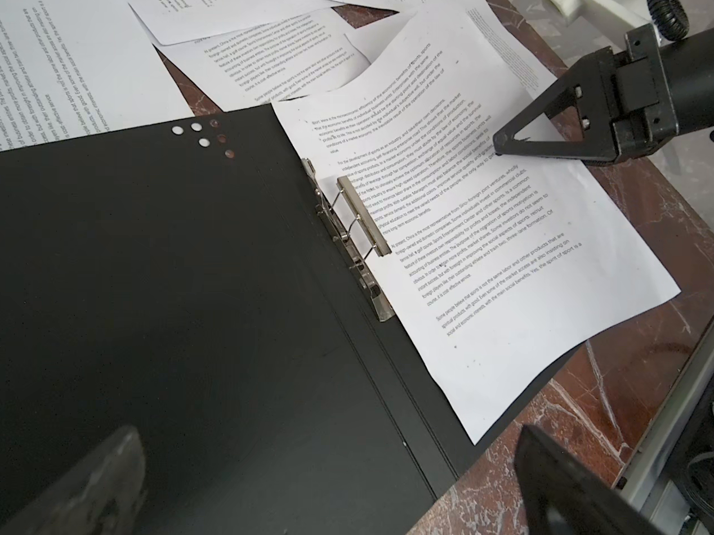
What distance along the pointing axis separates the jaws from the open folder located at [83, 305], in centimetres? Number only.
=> 11.8
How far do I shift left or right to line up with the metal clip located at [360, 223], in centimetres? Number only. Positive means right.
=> +2.7
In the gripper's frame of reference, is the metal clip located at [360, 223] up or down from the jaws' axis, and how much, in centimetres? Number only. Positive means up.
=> -3.5
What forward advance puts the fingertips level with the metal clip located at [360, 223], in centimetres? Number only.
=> 19.8
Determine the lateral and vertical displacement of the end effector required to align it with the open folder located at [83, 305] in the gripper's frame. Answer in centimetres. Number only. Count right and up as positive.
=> [-13.9, -4.6]
